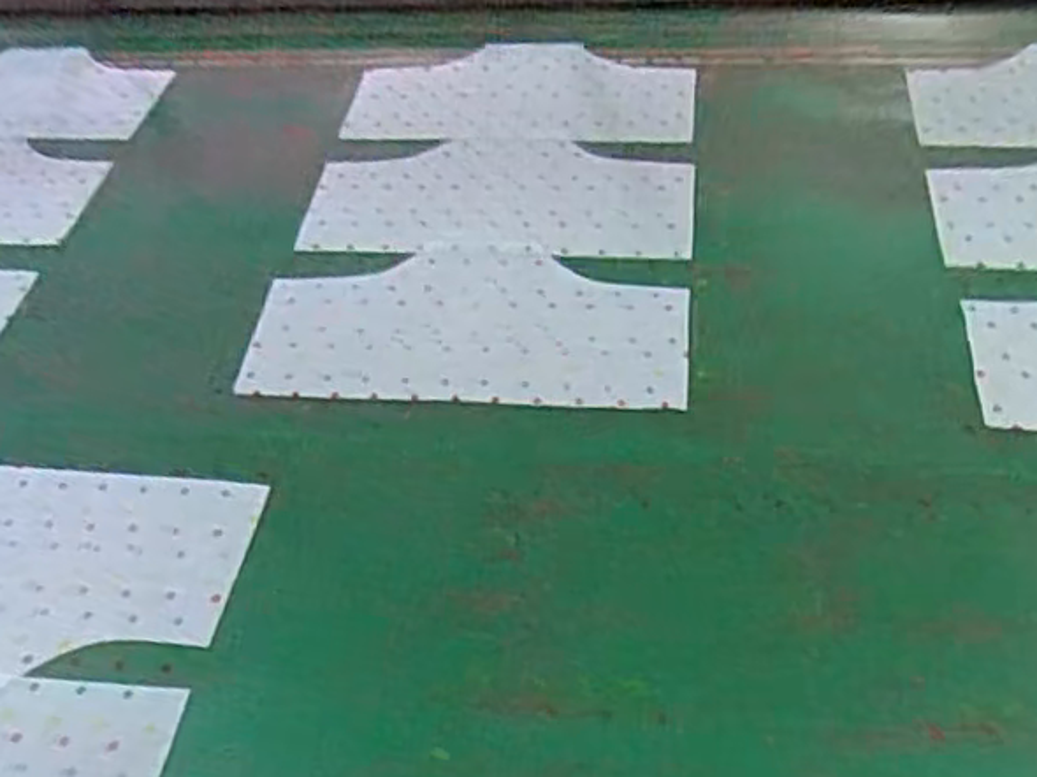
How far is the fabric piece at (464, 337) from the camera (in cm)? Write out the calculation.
Endpoints: (257, 320), (690, 337)
Actual size ≈ 32.5 cm
Size in the image = √((690 − 257)² + (337 − 320)²) = 433 px
Focal length ≈ 1050 px
Distance = focal length × actual size / size in the image = 1050 × 32.5 / 433 = 78.8 cm
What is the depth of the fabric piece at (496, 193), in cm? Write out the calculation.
Endpoints: (312, 195), (693, 205)
Actual size ≈ 32.5 cm
Size in the image = √((693 − 312)² + (205 − 195)²) = 381 px
Distance = focal length × actual size / size in the image = 1050 × 32.5 / 381 = 89.6 cm
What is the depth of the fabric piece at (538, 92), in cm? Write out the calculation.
Endpoints: (356, 90), (695, 94)
Actual size ≈ 32.4 cm
Size in the image = √((695 − 356)² + (94 − 90)²) = 339 px
Distance = focal length × actual size / size in the image = 1050 × 32.4 / 339 = 100.4 cm
